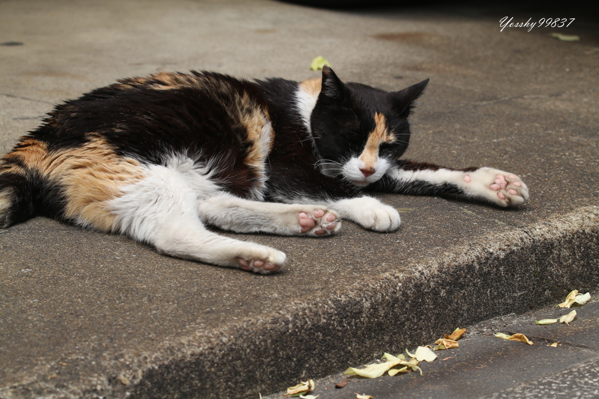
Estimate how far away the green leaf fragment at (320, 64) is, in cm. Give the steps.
Edge pixels: (309, 66), (331, 66)
Physical size: about 19.0 cm
Apparent size = 331 - 309 = 22 px
Focal length: about 530 px
Depth = focal length * physical size / apparent size = 530 * 19.0 / 22 = 457.7 cm
